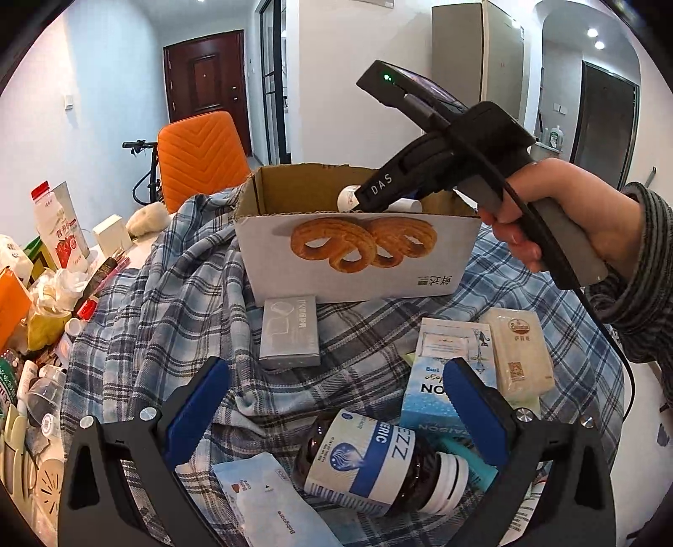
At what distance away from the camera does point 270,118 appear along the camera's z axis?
7.945ft

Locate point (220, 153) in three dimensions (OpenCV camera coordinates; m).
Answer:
(-0.504, -0.567, 0.937)

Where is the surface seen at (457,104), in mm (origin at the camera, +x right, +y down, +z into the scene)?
(80, -119, 127)

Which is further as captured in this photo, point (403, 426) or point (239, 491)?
point (403, 426)

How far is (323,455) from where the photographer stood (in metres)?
0.101

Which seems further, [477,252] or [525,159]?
[477,252]

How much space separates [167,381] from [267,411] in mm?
96

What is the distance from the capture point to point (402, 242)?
0.206m

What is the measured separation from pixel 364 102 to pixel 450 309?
1629 mm

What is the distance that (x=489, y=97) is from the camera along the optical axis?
3.448 ft

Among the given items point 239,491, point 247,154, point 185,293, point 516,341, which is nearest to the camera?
point 239,491

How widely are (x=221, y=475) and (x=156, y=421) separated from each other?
0.274 ft

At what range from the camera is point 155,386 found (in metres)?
0.153

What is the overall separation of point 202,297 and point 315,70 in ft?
4.985

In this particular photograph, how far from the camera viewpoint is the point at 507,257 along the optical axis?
31.2 cm

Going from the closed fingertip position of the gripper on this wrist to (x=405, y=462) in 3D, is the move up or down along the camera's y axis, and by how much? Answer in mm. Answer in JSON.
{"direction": "down", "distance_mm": 48}

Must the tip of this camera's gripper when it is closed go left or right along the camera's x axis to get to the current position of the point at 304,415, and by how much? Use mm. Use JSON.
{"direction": "left", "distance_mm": 22}

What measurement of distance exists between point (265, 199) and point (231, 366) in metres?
0.203

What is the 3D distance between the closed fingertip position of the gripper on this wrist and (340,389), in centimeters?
5.6

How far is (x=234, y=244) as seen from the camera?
305 mm

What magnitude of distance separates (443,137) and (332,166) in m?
0.179

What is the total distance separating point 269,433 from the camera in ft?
0.482

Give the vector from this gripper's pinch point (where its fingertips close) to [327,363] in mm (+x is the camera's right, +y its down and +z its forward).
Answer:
(-7, 29, 71)

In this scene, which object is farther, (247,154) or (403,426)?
(247,154)

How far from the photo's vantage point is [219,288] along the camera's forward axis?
0.870 feet

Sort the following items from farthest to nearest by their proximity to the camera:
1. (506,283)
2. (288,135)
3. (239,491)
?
(288,135) → (506,283) → (239,491)

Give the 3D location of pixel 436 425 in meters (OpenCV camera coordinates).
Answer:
(0.055, 0.078, 0.120)
